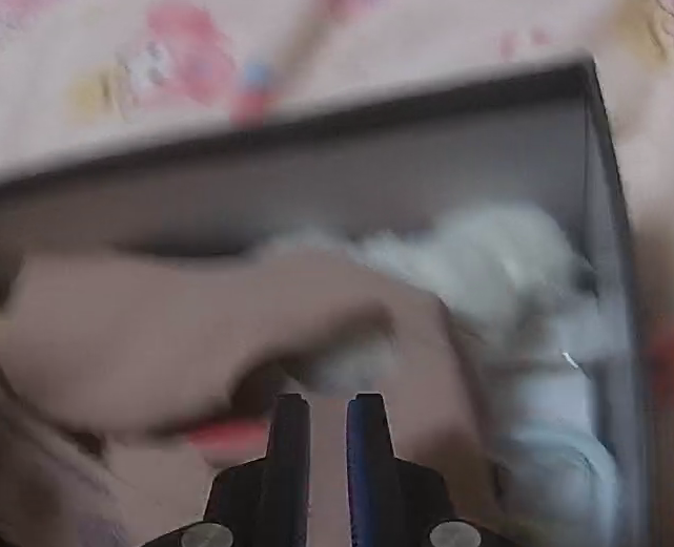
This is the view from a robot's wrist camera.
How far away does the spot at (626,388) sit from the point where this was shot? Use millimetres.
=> 130
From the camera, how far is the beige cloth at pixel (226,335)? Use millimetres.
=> 188
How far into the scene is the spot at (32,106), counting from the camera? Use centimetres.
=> 36.2
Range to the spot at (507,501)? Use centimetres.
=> 15.9
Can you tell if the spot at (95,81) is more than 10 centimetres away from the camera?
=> yes
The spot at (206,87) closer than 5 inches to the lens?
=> no
